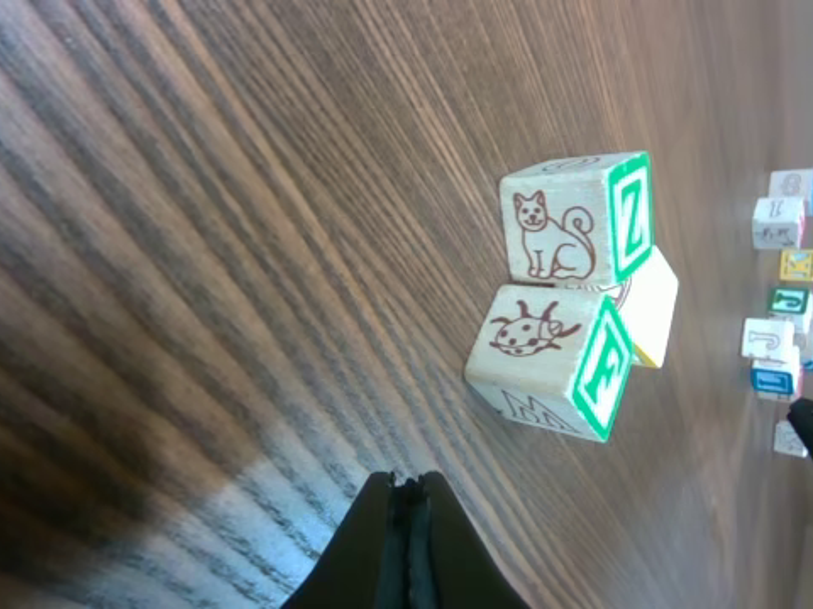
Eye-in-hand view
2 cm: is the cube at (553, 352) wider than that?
Yes.
